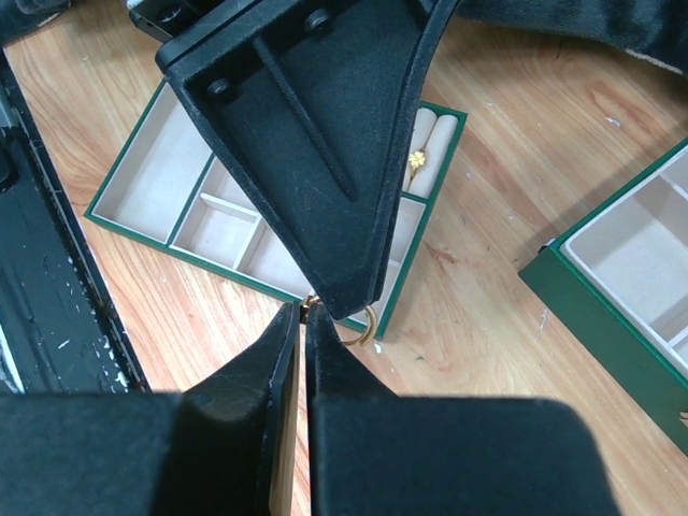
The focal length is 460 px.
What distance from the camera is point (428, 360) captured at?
0.922 feet

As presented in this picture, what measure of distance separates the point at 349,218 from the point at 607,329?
0.178m

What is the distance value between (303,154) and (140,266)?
0.234 m

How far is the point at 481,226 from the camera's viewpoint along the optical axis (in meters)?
0.302

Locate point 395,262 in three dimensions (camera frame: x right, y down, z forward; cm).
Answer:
(3.0, 0.3, 28.0)

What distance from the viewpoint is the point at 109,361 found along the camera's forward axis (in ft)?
0.981

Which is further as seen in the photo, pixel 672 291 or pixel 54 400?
pixel 672 291

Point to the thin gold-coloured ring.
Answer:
(358, 328)

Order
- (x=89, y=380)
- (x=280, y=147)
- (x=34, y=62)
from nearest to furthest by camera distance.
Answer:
(x=280, y=147)
(x=89, y=380)
(x=34, y=62)

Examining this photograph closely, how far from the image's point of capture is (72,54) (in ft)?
1.237

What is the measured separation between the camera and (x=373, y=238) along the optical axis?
0.431 ft

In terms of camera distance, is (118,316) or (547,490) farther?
(118,316)

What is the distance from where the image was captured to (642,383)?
244mm

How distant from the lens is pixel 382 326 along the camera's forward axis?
26.6cm

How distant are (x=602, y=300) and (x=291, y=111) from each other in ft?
0.598

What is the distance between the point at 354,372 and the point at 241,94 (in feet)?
0.258

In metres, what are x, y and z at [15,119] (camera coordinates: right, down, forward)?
(-0.269, -0.113, 0.363)

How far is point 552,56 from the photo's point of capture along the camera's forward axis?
333 millimetres
